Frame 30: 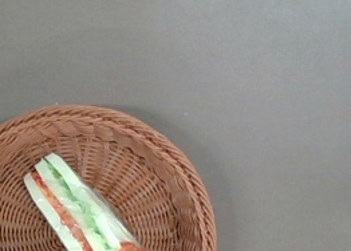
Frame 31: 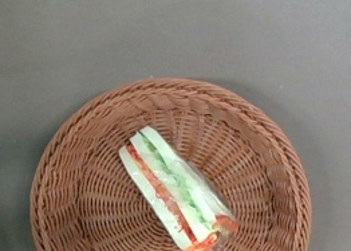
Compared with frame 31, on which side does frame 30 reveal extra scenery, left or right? right
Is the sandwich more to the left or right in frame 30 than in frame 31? left
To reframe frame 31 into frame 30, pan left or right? right
